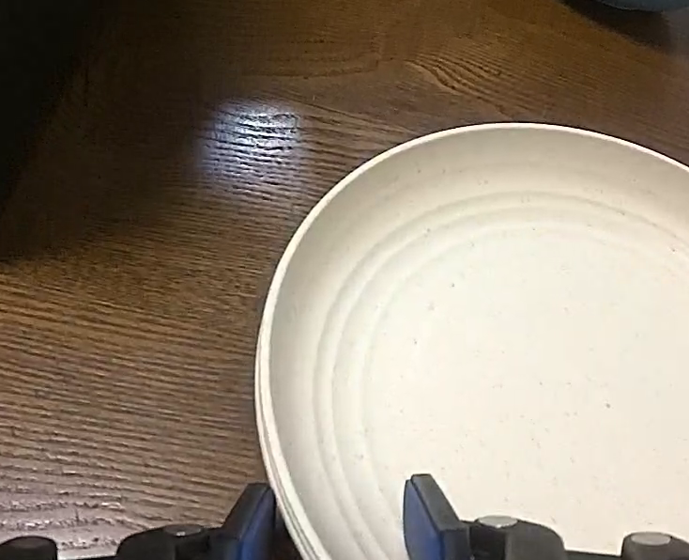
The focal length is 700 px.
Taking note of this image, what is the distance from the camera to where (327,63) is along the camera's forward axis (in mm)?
299

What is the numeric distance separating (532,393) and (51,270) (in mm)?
160

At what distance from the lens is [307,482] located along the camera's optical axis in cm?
15.8

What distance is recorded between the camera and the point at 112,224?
23.7 centimetres

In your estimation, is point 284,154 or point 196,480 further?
point 284,154

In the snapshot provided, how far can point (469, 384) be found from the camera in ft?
0.64

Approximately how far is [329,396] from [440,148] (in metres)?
0.09

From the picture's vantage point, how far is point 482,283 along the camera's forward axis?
0.21m

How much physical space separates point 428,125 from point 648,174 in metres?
0.10

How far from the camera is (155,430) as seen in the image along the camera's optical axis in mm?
197

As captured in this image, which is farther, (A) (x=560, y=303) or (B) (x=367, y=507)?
(A) (x=560, y=303)

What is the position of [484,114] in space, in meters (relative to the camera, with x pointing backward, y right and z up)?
(-0.293, 0.060, 0.072)

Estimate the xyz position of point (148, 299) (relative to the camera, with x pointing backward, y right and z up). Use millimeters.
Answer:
(-222, -63, -6)

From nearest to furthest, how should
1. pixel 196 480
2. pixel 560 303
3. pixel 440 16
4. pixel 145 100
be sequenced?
1. pixel 196 480
2. pixel 560 303
3. pixel 145 100
4. pixel 440 16

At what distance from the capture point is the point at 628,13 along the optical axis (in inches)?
14.41

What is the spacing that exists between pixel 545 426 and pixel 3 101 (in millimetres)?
202

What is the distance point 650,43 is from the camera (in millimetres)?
351

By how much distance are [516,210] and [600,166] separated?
1.38 inches

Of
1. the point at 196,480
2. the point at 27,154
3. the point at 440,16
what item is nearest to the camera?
the point at 196,480

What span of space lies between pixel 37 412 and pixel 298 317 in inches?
3.41

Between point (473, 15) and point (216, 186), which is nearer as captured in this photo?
point (216, 186)

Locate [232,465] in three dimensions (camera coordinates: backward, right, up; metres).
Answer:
(-0.194, -0.032, -0.053)

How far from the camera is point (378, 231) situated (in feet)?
0.68
